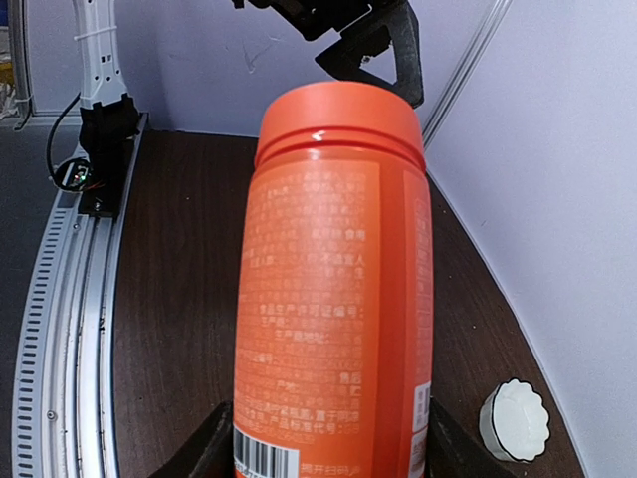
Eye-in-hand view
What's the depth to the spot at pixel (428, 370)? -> 2.9 inches
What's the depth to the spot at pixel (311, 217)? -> 2.8 inches
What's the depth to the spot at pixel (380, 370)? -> 2.5 inches
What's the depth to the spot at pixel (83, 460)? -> 9.3 inches
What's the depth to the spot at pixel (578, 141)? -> 19.8 inches
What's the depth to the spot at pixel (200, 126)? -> 28.3 inches
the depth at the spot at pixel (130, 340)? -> 13.8 inches
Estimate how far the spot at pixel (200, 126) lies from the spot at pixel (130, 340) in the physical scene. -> 20.8 inches
